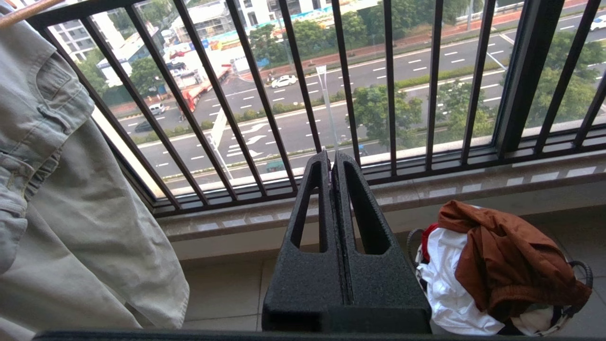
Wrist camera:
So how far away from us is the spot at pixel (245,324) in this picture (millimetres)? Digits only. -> 1043
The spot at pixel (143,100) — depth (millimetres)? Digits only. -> 961
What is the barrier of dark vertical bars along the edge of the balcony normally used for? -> Preventing falls from the balcony
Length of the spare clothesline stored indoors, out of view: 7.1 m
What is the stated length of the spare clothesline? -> 7.1 m
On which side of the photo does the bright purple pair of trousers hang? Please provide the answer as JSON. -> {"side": "left", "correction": "The hanging trousers are a pale greyish colour, not bright purple."}
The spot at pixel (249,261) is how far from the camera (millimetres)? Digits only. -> 1161
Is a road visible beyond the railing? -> Yes, a road is visible beyond the railing.
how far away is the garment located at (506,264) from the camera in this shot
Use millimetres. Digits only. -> 682
